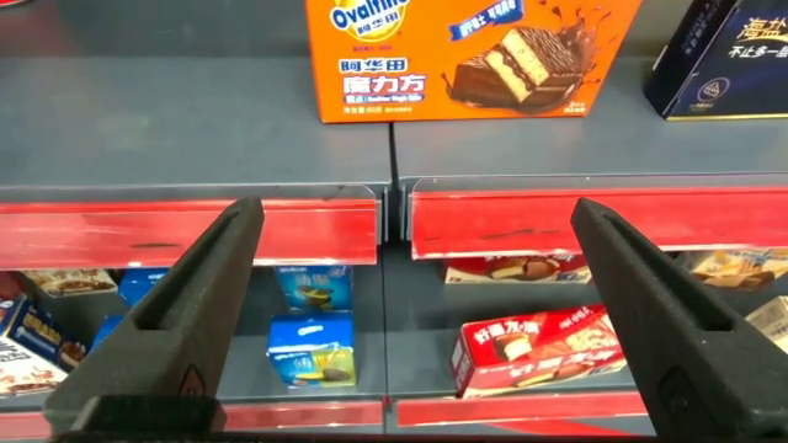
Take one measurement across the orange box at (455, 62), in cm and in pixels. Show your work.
True size ≈ 17.9 cm
Edge pixels: (313, 62), (612, 62)
Apparent size = 612 - 313 = 299 px
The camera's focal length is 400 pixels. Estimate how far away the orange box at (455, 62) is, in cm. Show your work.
Distance = focal length · true size / apparent size = 400 · 17.9 / 299 = 23.9 cm
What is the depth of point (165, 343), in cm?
7.0
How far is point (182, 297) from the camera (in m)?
0.081
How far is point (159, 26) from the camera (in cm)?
34.1
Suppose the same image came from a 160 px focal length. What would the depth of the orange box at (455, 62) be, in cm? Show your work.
Distance = focal length · true size / apparent size = 160 · 17.9 / 299 = 9.6 cm
